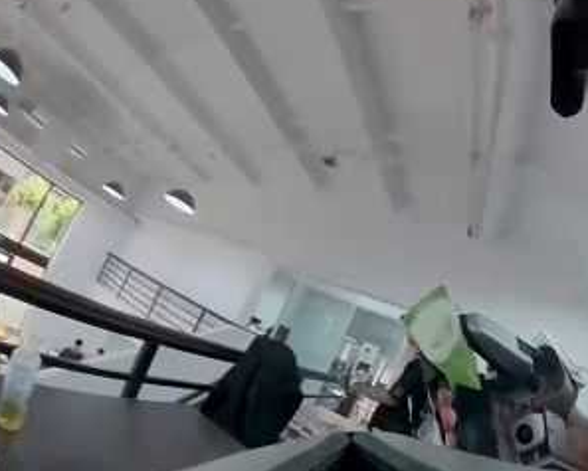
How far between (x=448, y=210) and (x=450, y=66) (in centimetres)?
208.9

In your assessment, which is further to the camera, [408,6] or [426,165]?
[426,165]

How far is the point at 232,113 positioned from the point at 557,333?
5164 millimetres

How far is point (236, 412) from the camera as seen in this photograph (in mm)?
1153

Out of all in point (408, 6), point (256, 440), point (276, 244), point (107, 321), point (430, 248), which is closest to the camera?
point (107, 321)

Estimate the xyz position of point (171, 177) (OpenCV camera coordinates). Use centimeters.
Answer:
(-264.4, -128.4, 650.9)

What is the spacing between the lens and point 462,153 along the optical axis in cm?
284.8

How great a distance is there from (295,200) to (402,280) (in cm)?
247.7

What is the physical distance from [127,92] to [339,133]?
3.517 meters

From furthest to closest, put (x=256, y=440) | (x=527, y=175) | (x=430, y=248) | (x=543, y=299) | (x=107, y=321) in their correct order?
(x=430, y=248)
(x=543, y=299)
(x=527, y=175)
(x=256, y=440)
(x=107, y=321)

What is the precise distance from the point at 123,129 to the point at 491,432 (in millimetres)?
6700

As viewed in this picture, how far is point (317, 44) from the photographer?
2.758 metres

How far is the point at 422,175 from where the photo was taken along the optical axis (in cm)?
349.9

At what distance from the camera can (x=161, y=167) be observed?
626.3 cm

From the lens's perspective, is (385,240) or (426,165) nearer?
(426,165)

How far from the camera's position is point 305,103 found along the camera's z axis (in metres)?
3.622

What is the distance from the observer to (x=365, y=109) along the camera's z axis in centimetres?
293.5

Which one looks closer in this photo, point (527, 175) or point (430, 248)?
point (527, 175)

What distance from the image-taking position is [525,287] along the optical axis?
2.958 metres

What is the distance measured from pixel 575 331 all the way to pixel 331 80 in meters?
3.957

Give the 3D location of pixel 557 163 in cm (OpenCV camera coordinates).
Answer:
(228.2, -74.6, 206.6)

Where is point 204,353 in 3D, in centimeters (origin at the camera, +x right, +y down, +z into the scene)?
(-42.7, 53.3, 132.9)

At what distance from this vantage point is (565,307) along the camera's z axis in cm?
258.4
